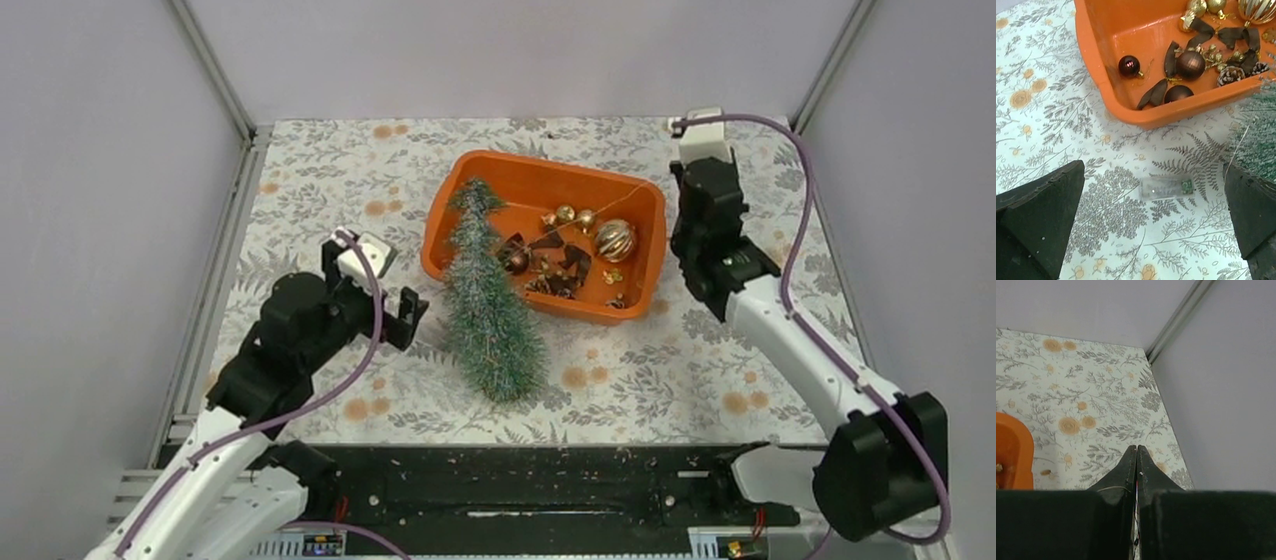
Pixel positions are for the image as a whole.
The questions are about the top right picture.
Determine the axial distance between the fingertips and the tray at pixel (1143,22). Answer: Around 384 mm to go.
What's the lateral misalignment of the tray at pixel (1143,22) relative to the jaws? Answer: Estimate: 24 mm to the left.
